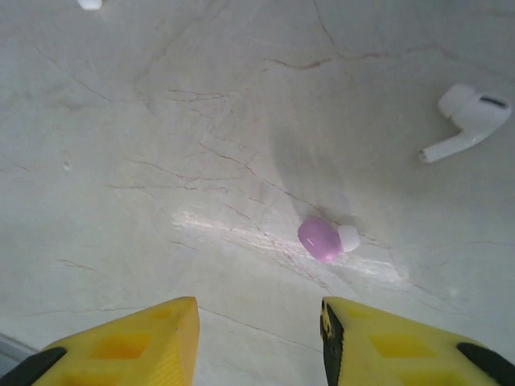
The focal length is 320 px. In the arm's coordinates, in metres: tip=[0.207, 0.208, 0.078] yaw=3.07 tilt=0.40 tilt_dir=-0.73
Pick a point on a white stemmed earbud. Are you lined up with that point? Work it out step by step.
White stemmed earbud: at (467, 121)
Spot straight below the gripper: (299, 241)
Offset right in the image: about 0.062 m
Offset up in the image: about 0.055 m
Image right, in the arm's axes = (cos(yaw), sin(yaw)) = (cos(3.07), sin(3.07)) = (-0.997, 0.072)
Image up, in the arm's axes = (-sin(yaw), cos(yaw)) = (-0.072, -0.997)
Move = offset right * image right + offset up * image up = 0.062 * (-0.997, 0.072) + 0.055 * (-0.072, -0.997) = (-0.066, -0.050) m
Goal = tip + move = (0.207, 0.208) + (-0.066, -0.050) = (0.141, 0.158) m
Length of the move = sqrt((-0.066)^2 + (-0.050)^2) = 0.083 m
Lined up (within 0.02 m)? 0.083 >= 0.02, so no
